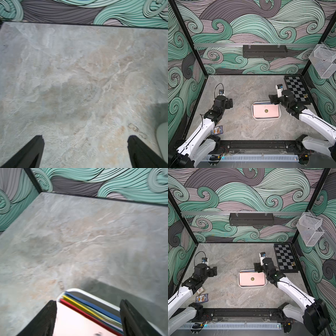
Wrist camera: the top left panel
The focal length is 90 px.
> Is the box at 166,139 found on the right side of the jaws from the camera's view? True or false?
True.
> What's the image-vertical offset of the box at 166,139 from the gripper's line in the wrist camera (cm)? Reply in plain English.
In the eye-in-hand camera, the up/down gap between the gripper's aim and the box at 166,139 is 12.1cm down.
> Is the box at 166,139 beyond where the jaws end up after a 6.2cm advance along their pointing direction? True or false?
True.
